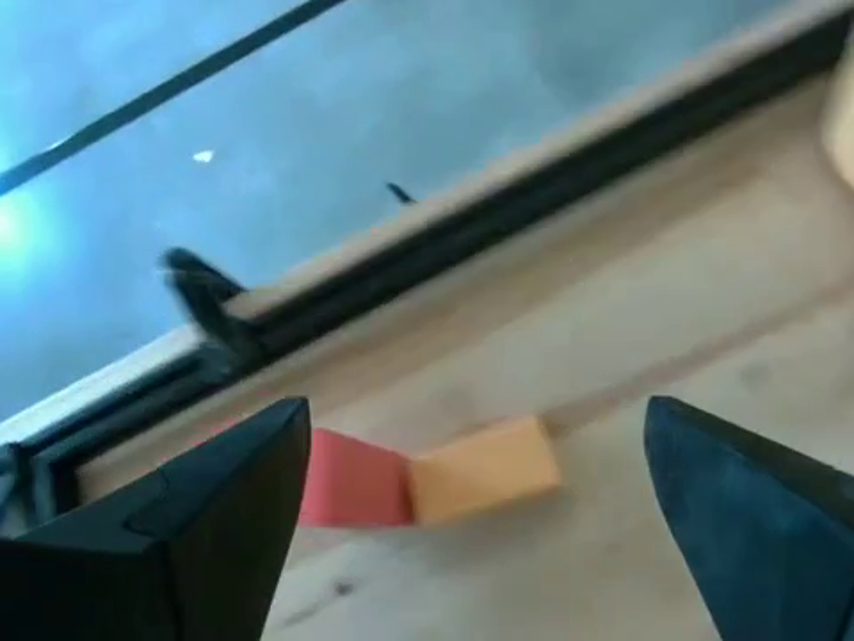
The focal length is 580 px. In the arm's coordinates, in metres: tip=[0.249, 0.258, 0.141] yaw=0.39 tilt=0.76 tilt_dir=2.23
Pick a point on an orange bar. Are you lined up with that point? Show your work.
Orange bar: at (479, 467)
Where the gripper would land if lowered straight down: (541, 494)
Error right in the image ≈ -0.026 m
Error up in the image ≈ 0.012 m
Image right, in the arm's axes = (cos(yaw), sin(yaw)) = (cos(0.39), sin(0.39)) = (0.925, 0.380)
Image up, in the arm's axes = (-sin(yaw), cos(yaw)) = (-0.380, 0.925)
Move = error right · image right + error up · image up = -0.026 · (0.925, 0.380) + 0.012 · (-0.380, 0.925) = (-0.029, 0.001) m
Target = tip + move = (0.249, 0.258) + (-0.029, 0.001) = (0.220, 0.259) m
Length of the move = √((-0.029)² + 0.001²) = 0.029 m
Lined up (within 0.02 m)? 0.029 ≥ 0.02, so no
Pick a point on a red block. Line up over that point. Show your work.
Red block: at (351, 481)
Where the gripper would land if lowered straight down: (541, 494)
Error right in the image ≈ -0.058 m
Error up in the image ≈ 0.000 m
Image right, in the arm's axes = (cos(yaw), sin(yaw)) = (cos(0.39), sin(0.39)) = (0.925, 0.380)
Image up, in the arm's axes = (-sin(yaw), cos(yaw)) = (-0.380, 0.925)
Move = error right · image right + error up · image up = -0.058 · (0.925, 0.380) + 0.000 · (-0.380, 0.925) = (-0.054, -0.022) m
Target = tip + move = (0.249, 0.258) + (-0.054, -0.022) = (0.195, 0.236) m
Length of the move = √((-0.054)² + (-0.022)²) = 0.058 m
Lined up before the move (within 0.02 m)? 0.058 ≥ 0.02, so no
